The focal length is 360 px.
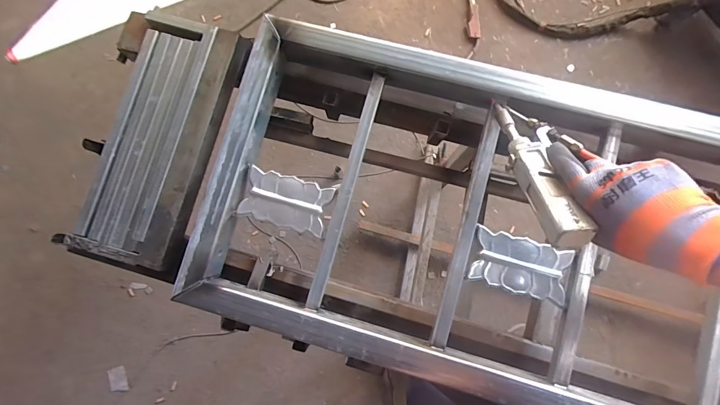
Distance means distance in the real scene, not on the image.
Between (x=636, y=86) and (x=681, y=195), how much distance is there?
1519mm

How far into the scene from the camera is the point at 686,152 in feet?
1.81

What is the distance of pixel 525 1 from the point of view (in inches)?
62.32

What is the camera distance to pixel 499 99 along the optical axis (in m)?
0.53

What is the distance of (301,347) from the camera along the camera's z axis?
0.50 meters

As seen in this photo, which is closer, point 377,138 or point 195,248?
point 195,248

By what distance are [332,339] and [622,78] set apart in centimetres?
167.8

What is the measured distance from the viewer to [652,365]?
4.289ft

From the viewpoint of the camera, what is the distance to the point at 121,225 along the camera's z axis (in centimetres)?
57.0

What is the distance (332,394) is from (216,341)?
1.626 ft

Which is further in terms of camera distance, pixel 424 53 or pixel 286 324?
pixel 424 53

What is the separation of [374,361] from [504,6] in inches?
63.56

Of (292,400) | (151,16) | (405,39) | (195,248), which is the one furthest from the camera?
(405,39)

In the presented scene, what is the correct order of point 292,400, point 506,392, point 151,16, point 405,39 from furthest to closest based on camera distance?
point 405,39 > point 292,400 > point 151,16 > point 506,392

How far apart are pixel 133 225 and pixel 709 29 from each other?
6.705ft

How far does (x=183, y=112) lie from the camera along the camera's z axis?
0.59 metres

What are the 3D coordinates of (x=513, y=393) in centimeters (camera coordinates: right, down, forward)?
(19.4, 24.2, 45.2)

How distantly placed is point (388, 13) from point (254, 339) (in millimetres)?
1507

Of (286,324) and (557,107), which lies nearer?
(286,324)

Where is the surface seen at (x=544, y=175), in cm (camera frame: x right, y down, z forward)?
(20.8, -3.0, 41.4)

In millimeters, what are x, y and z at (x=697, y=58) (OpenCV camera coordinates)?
(1332, -568, 1483)

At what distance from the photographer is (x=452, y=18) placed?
5.108 feet

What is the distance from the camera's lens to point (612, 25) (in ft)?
5.01
